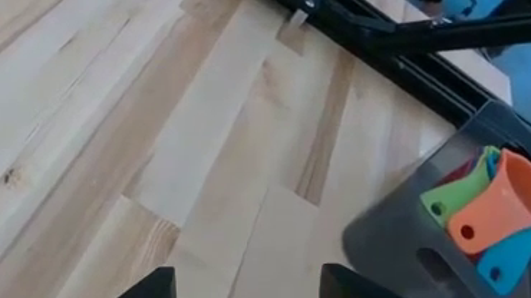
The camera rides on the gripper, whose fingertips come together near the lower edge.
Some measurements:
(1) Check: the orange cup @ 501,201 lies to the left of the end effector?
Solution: No
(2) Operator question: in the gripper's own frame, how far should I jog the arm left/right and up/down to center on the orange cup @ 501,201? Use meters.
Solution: 0.187 meters to the right and 0.047 meters down
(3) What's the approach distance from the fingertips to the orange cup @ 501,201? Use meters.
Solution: About 0.195 meters
